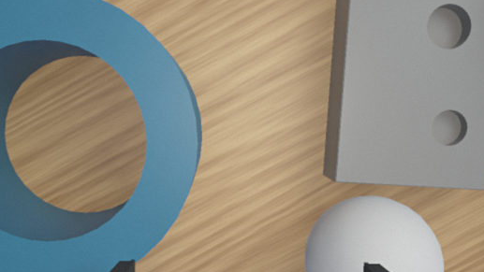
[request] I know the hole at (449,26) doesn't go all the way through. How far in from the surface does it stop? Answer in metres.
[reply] 0.007
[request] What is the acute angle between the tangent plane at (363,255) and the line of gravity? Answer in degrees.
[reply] 54
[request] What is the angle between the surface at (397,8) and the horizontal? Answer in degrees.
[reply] 0
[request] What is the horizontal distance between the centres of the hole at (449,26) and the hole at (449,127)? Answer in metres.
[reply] 0.044
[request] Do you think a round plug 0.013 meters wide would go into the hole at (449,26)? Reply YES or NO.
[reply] YES
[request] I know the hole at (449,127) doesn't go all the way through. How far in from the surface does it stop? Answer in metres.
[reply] 0.005
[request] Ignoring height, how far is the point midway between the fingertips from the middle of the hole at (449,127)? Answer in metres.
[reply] 0.104
